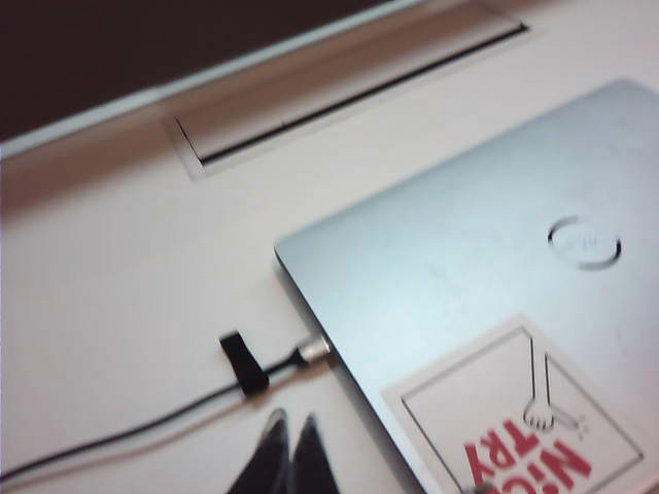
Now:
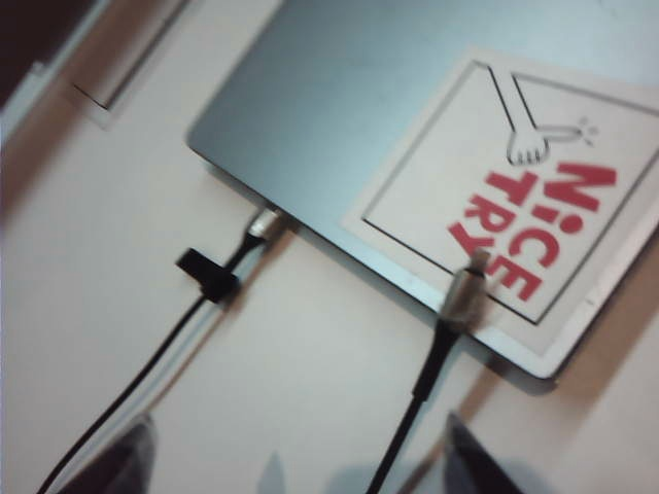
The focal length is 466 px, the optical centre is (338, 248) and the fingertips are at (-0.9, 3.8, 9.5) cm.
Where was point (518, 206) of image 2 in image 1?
[519, 456]
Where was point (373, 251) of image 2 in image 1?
[401, 430]
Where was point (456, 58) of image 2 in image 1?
[509, 313]
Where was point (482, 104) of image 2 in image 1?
[517, 363]
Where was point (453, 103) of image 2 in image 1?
[497, 349]
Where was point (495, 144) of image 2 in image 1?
[517, 400]
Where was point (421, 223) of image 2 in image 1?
[446, 430]
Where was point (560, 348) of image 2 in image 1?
out of view
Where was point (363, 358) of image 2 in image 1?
out of view
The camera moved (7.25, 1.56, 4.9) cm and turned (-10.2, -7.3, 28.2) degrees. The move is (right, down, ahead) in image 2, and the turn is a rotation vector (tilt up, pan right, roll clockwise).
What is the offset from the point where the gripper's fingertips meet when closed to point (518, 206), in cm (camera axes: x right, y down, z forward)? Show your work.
In image 1: (519, 456)
Lens distortion: small
Without the rotation = (519, 456) rotated by (10.2, 7.3, -28.2) degrees = (640, 252)
Shift in x = 640 - 518 = 122 px
Pixels from centre = 640 - 338 = 302 px
Depth = (focal length × move right - pixels from centre × move ahead) / shift = (466 × 7.25 - 302 × 4.9) / 122 = (3378.5 - 1479.8) / 122 = 1898.7 / 122 = 15.6 cm
Right of the camera = (x - centre x) × depth / focal length = (518 - 338) × 15.6 / 466 = 6.0 cm
Down from the camera = (y - centre y) × depth / focal length = (206 - 248) × 15.6 / 466 = -1.4 cm
Offset = (right, down, depth) - fingertips = (6.0, -1.4, 15.6) - (-0.9, 3.8, 9.5) = (6.9, -5.2, 6.1) cm
If I closed now, would that point be between the fingertips? no
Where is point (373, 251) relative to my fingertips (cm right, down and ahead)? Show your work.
In image 1: (401, 430)
Lens distortion: small
Without the rotation = (401, 430) rotated by (10.2, 7.3, -28.2) degrees = (515, 283)
Shift in x = 515 - 373 = 142 px
Pixels from centre = 515 - 338 = 177 px
Depth = (focal length × move right - pixels from centre × move ahead) / shift = (466 × 7.25 - 177 × 4.9) / 142 = (3378.5 - 867.3) / 142 = 2511.2 / 142 = 17.7 cm
Right of the camera = (x - centre x) × depth / focal length = (373 - 338) × 17.7 / 466 = 1.3 cm
Down from the camera = (y - centre y) × depth / focal length = (251 - 248) × 17.7 / 466 = 0.1 cm
Offset = (right, down, depth) - fingertips = (1.3, 0.1, 17.7) - (-0.9, 3.8, 9.5) = (2.2, -3.7, 8.2) cm
If I closed now, would that point be between the fingertips? no
